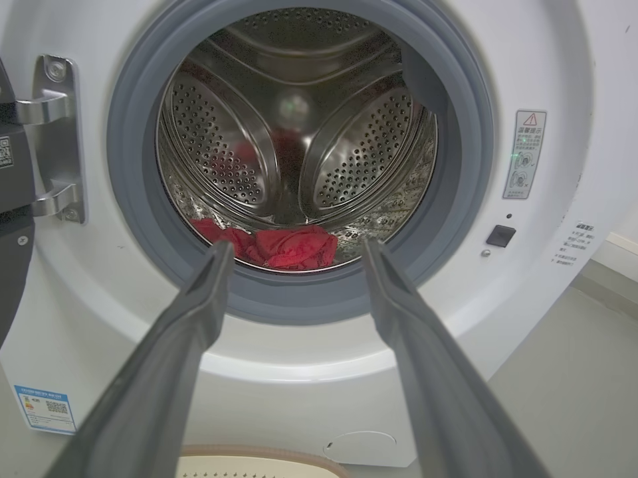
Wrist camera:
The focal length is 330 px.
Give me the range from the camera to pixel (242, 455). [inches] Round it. 16 inches
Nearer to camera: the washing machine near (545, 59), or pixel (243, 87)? The washing machine near (545, 59)
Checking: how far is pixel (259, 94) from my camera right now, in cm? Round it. 59 centimetres
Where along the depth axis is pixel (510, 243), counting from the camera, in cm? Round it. 34 centimetres
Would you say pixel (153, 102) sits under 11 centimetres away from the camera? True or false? False
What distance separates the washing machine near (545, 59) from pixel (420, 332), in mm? 283 millimetres
